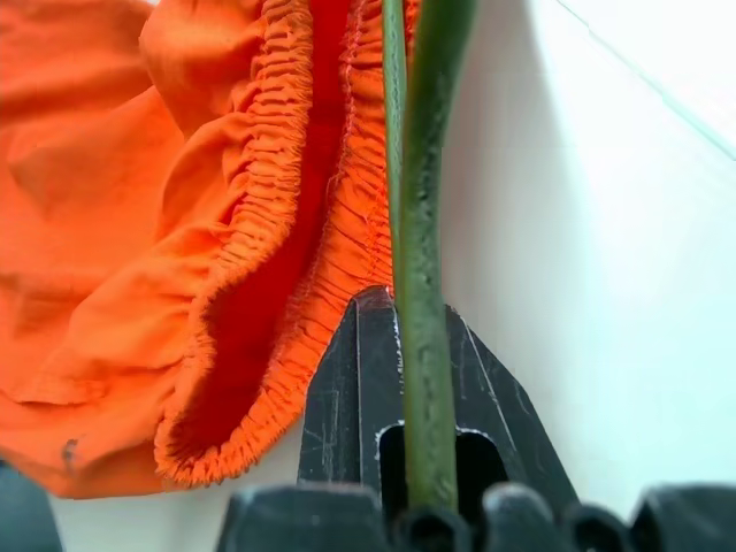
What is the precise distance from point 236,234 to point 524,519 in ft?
0.259

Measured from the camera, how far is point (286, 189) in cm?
9.9

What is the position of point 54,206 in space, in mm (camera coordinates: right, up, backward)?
(-125, 26, -183)

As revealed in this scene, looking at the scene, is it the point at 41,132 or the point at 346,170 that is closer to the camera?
the point at 346,170

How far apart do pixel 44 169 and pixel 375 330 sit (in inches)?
7.10

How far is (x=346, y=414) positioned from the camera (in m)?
0.060

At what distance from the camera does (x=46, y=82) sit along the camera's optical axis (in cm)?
19.5

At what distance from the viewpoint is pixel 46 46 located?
201mm

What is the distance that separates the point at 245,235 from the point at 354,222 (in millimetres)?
24

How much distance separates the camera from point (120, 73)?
19.0 centimetres

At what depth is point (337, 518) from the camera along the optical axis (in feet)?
0.143

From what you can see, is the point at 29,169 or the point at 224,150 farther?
the point at 29,169

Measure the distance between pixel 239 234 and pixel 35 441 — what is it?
0.095m

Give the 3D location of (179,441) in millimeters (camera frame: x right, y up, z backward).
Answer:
(-41, -38, -102)

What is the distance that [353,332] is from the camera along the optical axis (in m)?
0.073

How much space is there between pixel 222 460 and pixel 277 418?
0.051 feet

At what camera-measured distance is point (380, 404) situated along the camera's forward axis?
0.197ft

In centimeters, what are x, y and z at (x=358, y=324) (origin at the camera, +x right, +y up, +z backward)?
(-0.1, -0.9, -7.4)

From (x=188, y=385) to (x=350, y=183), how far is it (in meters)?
0.058

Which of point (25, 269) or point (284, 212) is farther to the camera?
point (25, 269)

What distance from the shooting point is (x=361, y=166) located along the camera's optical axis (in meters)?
0.102
